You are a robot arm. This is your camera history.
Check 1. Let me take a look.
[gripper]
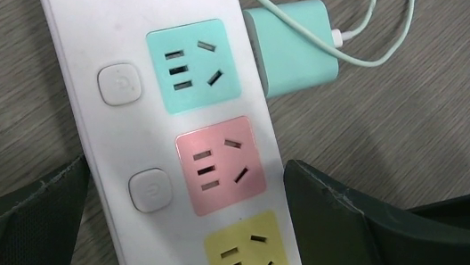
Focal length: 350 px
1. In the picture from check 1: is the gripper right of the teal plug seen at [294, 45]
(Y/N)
N
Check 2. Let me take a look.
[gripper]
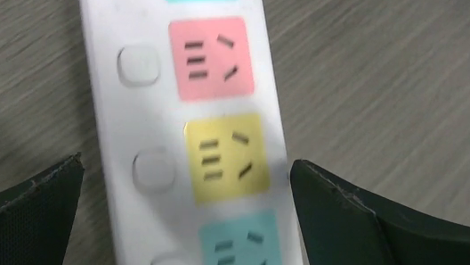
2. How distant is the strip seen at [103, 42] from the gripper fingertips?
The gap is 6.1 centimeters.
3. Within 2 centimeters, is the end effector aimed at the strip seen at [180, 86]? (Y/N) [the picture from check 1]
N
